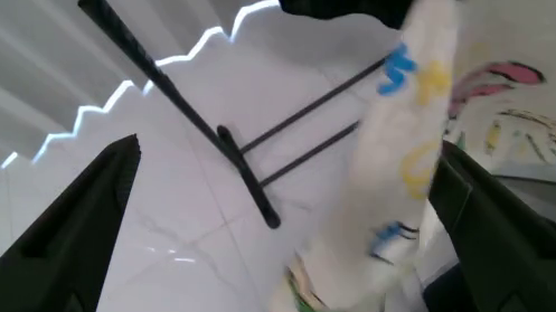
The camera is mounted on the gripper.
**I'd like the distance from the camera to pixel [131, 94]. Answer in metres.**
1.38

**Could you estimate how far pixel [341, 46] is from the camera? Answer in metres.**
1.27

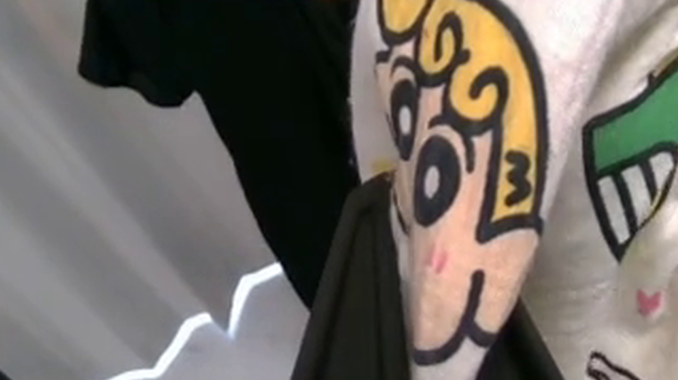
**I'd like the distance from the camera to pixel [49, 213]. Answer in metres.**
1.22

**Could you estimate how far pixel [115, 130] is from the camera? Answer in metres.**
1.22

